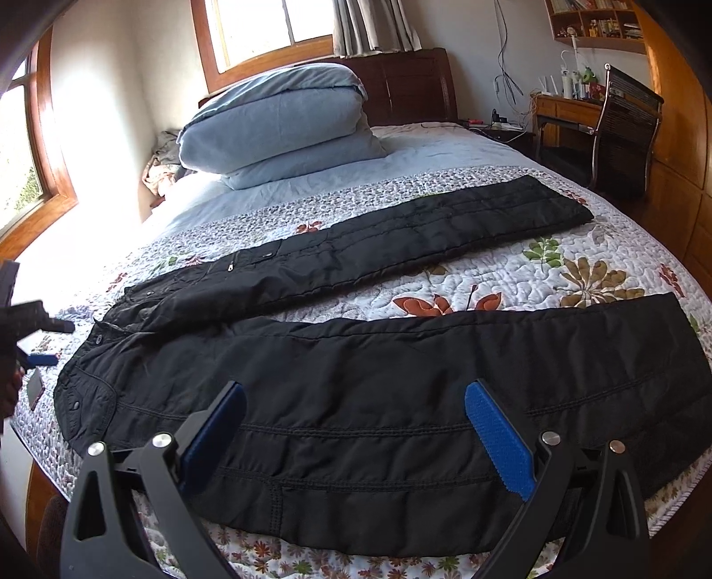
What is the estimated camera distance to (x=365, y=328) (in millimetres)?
286

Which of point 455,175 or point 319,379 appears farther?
point 455,175

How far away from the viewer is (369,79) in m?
1.206

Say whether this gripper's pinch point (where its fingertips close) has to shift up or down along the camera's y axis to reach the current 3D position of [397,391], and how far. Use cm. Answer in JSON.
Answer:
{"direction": "down", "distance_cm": 4.1}

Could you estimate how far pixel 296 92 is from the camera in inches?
25.29

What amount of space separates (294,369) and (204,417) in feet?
0.609

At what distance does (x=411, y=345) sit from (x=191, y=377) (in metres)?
0.246

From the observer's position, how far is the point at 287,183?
796 millimetres

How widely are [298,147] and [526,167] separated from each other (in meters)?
0.727

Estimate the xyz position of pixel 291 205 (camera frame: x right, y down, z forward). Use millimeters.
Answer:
(-170, -257, 674)

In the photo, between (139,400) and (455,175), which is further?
(455,175)

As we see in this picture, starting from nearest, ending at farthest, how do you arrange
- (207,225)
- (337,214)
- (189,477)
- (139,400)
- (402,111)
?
(189,477), (139,400), (337,214), (207,225), (402,111)

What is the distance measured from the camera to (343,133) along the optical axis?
28.57 inches

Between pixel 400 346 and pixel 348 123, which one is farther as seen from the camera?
pixel 348 123

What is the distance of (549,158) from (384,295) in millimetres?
1303

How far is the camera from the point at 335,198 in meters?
0.653

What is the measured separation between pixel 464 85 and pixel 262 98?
1.313 m

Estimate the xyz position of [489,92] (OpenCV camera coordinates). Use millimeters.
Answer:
(847, -1338, 1205)

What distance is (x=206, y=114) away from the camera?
2.126 ft

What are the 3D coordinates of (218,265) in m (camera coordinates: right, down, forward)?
(-0.273, -0.074, 0.490)

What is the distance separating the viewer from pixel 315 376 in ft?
0.829

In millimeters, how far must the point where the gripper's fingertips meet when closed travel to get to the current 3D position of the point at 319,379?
131

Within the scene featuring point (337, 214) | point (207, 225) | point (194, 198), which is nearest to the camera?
point (337, 214)

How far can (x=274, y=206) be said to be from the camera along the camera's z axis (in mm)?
692

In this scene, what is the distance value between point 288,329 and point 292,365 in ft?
0.181

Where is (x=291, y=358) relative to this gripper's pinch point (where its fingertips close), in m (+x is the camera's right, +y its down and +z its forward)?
(-0.068, 0.021, 0.145)

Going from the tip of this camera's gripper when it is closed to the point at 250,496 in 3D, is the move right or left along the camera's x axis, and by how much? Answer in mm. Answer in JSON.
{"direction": "left", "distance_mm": 85}
